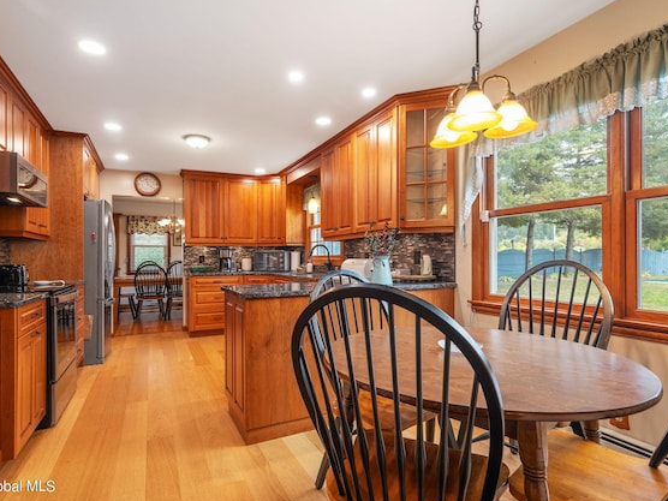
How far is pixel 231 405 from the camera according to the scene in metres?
2.35

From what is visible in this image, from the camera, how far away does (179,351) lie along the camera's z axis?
3978 millimetres

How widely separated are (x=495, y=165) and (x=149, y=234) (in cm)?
717

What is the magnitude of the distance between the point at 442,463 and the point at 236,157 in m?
4.43

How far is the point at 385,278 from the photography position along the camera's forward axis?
2.46m

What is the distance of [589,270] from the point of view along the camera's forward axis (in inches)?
65.6

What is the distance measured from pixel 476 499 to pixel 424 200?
2.28 m

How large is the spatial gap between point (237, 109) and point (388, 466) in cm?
297

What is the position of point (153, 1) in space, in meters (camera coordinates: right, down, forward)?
(-0.92, -1.27, 1.79)

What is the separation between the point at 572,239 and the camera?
2208 mm

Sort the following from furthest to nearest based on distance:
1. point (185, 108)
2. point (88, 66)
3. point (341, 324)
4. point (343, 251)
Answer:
point (343, 251) → point (185, 108) → point (88, 66) → point (341, 324)

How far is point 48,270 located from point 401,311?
3362 mm

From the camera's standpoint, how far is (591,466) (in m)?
1.09

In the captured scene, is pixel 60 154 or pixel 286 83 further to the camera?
pixel 60 154

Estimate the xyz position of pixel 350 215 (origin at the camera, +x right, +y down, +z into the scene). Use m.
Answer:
(0.15, -0.34, 3.55)

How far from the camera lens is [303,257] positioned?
547 cm

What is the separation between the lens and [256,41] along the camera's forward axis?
7.04ft

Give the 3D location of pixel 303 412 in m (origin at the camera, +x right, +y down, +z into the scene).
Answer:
(-0.19, 1.00, 2.20)

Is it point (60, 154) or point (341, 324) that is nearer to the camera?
point (341, 324)

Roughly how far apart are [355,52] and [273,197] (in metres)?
3.48

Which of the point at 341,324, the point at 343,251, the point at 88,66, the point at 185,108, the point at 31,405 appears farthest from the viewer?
the point at 343,251

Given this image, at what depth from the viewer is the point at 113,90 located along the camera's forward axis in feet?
8.84

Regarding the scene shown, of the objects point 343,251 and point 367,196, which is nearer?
point 367,196
